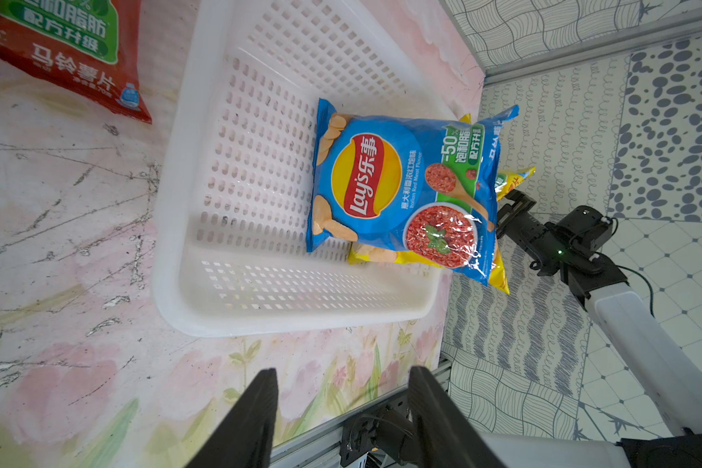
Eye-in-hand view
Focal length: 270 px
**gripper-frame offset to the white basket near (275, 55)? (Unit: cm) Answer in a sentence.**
Move the gripper 6.8 centimetres left, 11.5 centimetres up and 25.2 centimetres forward.

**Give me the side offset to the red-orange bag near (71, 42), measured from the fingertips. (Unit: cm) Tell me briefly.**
About 15.6 centimetres left, I think.

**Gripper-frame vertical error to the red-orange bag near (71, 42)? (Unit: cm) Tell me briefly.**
Moving 11.0 centimetres up aligns it.

